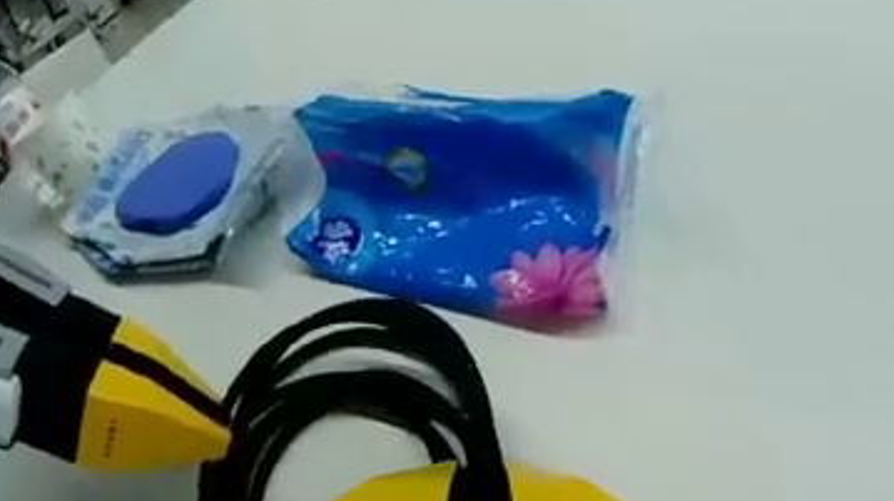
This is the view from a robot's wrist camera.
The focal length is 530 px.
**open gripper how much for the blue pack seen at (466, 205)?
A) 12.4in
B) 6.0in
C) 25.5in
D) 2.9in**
D)

